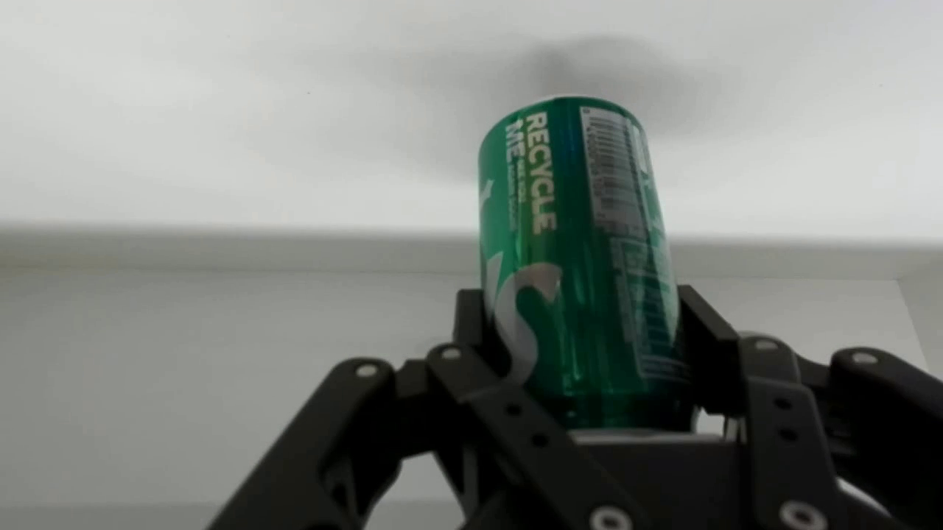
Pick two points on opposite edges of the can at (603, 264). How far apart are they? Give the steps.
Actual span ~ 5.3 cm
Endpoints: (481, 279), (669, 256)
Span in the image = sqrt((669 - 481)**2 + (279 - 256)**2) = 189 px
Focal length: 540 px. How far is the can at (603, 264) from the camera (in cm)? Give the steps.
Distance from the camera = focal length * actual span / span in the image = 540 * 5.3 / 189 = 15.1 cm
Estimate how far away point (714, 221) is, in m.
0.396
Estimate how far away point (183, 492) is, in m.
0.418
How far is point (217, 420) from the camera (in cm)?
43.3
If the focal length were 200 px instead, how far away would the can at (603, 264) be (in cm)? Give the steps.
Distance from the camera = focal length * actual span / span in the image = 200 * 5.3 / 189 = 5.6 cm
